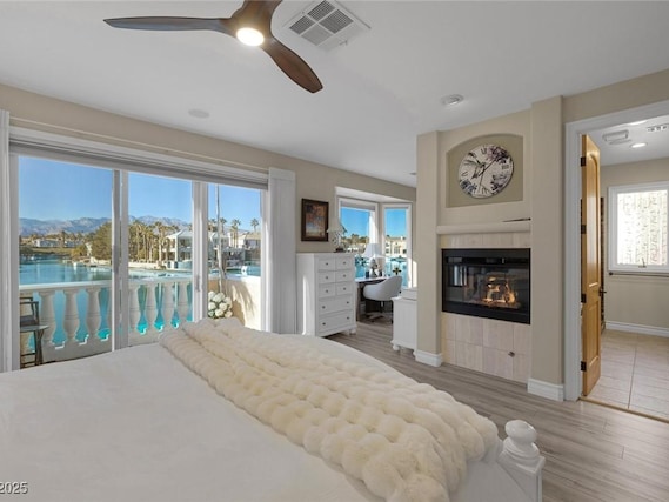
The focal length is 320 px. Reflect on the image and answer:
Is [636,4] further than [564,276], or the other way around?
[564,276]

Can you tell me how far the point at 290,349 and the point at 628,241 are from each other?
18.4 ft

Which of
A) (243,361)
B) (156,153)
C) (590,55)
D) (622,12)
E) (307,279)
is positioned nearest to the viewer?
(243,361)

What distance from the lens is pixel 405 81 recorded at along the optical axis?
94.8 inches

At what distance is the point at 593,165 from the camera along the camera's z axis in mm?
2834

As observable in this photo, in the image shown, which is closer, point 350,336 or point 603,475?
point 603,475

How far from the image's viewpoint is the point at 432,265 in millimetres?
3439

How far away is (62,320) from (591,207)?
480cm

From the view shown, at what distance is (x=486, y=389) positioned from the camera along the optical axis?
110 inches

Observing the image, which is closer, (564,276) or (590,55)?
(590,55)

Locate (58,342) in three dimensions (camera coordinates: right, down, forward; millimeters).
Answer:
(-2458, 817, 2874)

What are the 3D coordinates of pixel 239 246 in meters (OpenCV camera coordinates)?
(-1.20, -0.06, 4.04)

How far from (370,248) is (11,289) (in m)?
4.97

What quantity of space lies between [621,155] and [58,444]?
6006 mm

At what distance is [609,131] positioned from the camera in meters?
3.38

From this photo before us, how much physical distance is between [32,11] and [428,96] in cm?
258

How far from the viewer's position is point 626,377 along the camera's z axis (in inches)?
118

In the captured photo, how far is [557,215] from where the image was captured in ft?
8.58

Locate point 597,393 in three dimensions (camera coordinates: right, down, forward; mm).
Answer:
(2239, 1208, 2694)

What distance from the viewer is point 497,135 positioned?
307 cm

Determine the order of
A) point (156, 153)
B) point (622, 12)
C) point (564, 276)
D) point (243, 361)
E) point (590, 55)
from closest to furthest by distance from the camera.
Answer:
point (243, 361), point (622, 12), point (590, 55), point (564, 276), point (156, 153)

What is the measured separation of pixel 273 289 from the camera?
4016 millimetres

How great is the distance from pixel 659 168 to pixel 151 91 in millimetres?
6175
